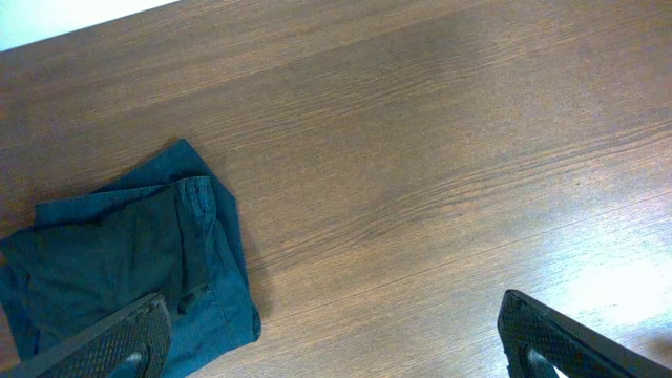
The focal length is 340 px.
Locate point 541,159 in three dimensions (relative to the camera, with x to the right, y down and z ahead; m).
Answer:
(0.283, -0.042, 0.470)

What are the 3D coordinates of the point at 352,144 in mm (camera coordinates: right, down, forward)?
(21, -62, 472)

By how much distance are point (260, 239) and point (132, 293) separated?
0.514 ft

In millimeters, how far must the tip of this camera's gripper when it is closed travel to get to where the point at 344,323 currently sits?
369

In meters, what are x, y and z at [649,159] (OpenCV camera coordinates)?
(0.436, -0.043, 0.471)

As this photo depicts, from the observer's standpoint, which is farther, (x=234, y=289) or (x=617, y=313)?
(x=617, y=313)

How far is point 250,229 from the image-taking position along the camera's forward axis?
454mm

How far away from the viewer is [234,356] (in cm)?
43.0

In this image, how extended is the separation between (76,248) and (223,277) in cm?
16.3

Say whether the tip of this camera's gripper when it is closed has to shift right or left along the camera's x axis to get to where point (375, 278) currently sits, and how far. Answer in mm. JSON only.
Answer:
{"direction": "right", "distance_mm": 51}

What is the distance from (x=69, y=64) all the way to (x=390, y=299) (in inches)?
22.04

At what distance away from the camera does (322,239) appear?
452 mm

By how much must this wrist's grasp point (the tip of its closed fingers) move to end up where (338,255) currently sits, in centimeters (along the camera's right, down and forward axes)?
(0.3, 5.3, 35.4)

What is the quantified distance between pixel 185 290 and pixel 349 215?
0.216 metres

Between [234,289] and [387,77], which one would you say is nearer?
[234,289]

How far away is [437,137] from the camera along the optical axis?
18.66 inches

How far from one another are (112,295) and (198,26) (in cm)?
38.0

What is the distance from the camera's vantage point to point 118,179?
45.5 centimetres

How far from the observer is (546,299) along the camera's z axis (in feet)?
1.451

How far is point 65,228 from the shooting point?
38.6 cm

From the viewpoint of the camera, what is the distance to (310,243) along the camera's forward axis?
452 millimetres

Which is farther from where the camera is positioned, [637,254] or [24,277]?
[637,254]

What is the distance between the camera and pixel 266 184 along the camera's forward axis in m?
0.463

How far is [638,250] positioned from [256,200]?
1.697 ft

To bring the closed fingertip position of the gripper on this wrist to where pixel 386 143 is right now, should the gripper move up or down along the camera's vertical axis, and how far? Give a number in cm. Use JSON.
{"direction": "up", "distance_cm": 9.8}
